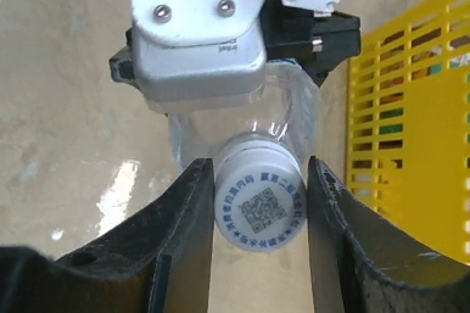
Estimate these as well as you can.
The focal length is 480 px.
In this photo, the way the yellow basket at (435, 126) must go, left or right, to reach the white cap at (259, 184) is left.
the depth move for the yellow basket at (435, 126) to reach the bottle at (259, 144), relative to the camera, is closer
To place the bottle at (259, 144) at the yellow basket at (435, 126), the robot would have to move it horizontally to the right in the image.
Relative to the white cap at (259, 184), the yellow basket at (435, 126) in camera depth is farther.
